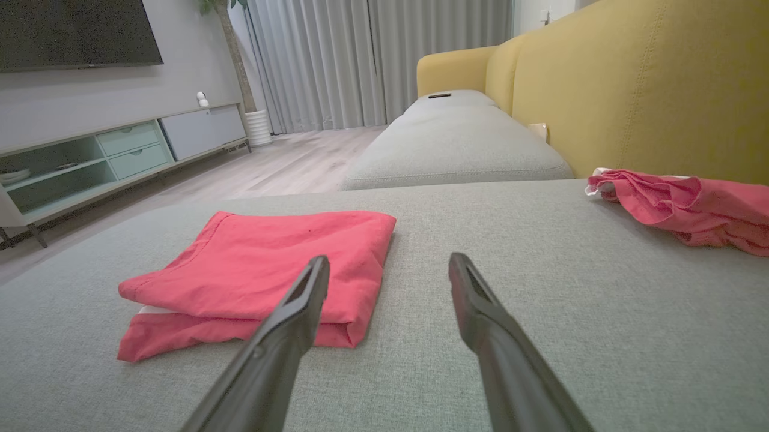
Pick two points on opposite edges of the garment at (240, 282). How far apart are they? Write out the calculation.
True size ≈ 21.2 cm
Edge pixels: (119, 290), (381, 273)
Size in the image = √((381 − 119)² + (290 − 273)²) = 263 px
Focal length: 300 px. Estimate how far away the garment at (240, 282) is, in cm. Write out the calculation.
Distance = focal length × true size ÷ size in the image = 300 × 21.2 ÷ 263 = 24.2 cm
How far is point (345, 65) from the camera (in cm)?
354.2
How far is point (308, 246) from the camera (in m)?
0.279
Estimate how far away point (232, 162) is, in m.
2.758
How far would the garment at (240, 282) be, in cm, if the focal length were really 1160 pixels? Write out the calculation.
Distance = focal length × true size ÷ size in the image = 1160 × 21.2 ÷ 263 = 93.5 cm
